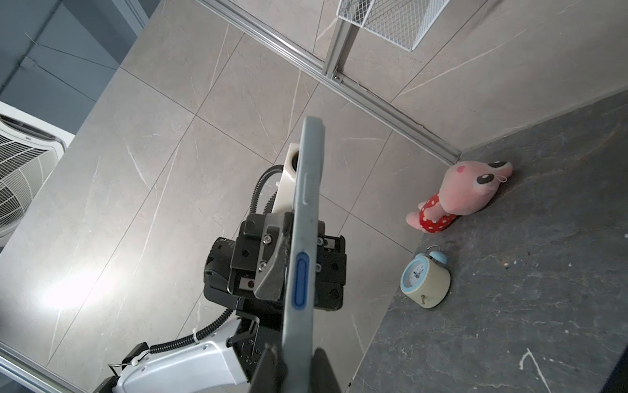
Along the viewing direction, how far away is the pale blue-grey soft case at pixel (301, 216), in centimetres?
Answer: 9.7 centimetres
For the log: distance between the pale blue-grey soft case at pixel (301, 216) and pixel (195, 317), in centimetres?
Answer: 72.0 centimetres
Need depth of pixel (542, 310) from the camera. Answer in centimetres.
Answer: 35.1 centimetres
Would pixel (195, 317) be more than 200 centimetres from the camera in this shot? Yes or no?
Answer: no
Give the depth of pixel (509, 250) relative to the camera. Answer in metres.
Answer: 0.443 metres
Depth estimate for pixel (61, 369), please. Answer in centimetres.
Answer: 61.5 centimetres
